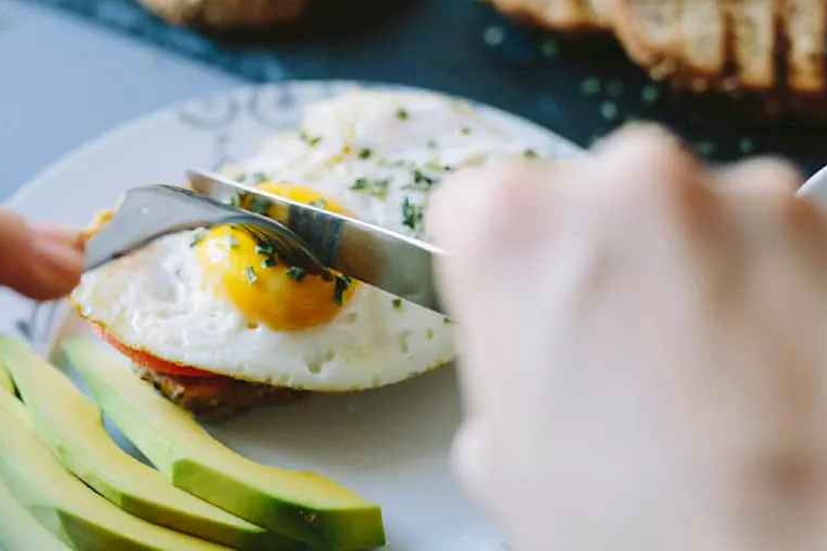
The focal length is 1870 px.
1. Which of the open-faced sandwich near (276, 305) or the toasted bread slice near (774, 4) is the shorter distance from the camera?
The open-faced sandwich
2. Could you work out the distance between the silver knife near (341, 240) and the silver fork near (188, 216)? (in cm)
Roughly 5.0 cm
3. How far away from the viewer does the silver fork sit? (in cm)
Roughly 48.3 cm
